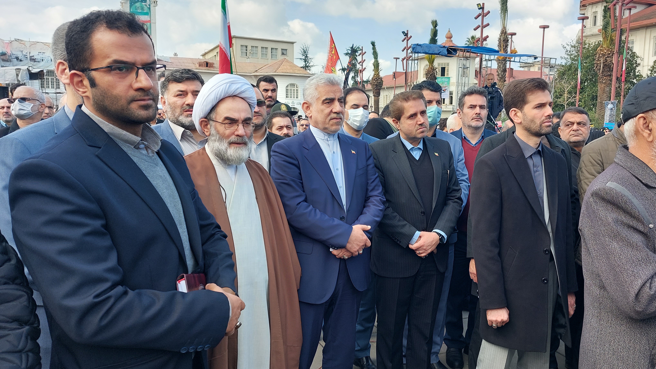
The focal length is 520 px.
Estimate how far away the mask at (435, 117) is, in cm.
293.0
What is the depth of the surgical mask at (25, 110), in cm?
342.0
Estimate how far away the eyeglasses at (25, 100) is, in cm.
360.0
